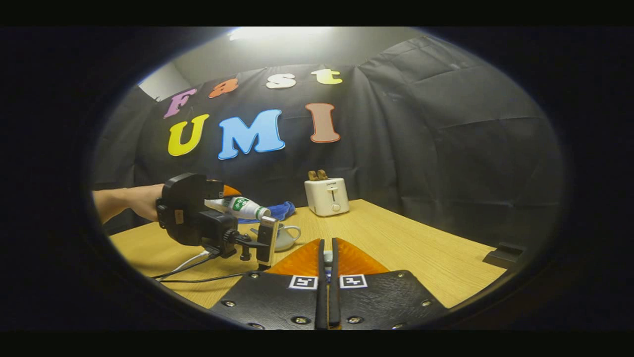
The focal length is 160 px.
From where this photo was taken, how far away is pixel (289, 163)? (Unit: mm)

About 755 mm

Relative to the camera, is pixel (428, 185) nearer than pixel (299, 77)?

Yes

does pixel (248, 273) exceed 160 mm in distance from the camera

No

I'd like to know which is nearer the camera: pixel (244, 92) or pixel (426, 281).

Pixel (426, 281)

Let me know whether pixel (380, 203) is farther from the camera than 390 mm.

Yes

Estimate how far pixel (299, 77) lies from pixel (380, 203) in the physical scene. (Unit: mm)

About 1005 mm

